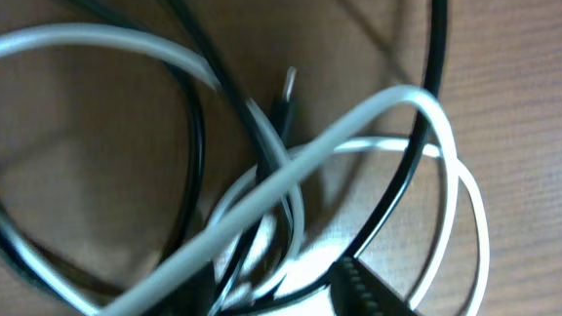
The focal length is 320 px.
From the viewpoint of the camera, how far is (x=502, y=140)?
0.365 ft

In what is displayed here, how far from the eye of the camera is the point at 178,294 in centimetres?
7.1

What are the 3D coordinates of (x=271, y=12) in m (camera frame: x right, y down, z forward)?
(-0.003, -0.040, 0.088)

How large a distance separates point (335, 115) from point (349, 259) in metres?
0.043

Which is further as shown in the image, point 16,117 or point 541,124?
point 541,124

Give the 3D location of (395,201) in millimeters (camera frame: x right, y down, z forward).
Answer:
(38, 14, 105)

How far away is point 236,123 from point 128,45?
0.036m

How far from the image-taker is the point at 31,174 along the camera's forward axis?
89 mm

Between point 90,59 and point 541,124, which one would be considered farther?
point 541,124

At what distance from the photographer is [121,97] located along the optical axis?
8.8 cm

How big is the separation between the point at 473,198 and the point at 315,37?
0.082m

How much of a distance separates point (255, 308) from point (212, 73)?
0.080 metres

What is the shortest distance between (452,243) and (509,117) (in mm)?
49

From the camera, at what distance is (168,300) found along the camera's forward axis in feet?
0.217

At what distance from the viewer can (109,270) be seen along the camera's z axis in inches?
3.99

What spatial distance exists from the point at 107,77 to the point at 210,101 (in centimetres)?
2.8

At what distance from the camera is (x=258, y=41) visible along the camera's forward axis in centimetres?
8.9

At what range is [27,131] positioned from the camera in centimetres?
8.6

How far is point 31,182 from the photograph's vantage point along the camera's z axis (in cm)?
9.0

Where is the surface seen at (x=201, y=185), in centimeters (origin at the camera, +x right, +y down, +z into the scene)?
(-2.5, 0.9, 9.8)

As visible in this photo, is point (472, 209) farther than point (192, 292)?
Yes
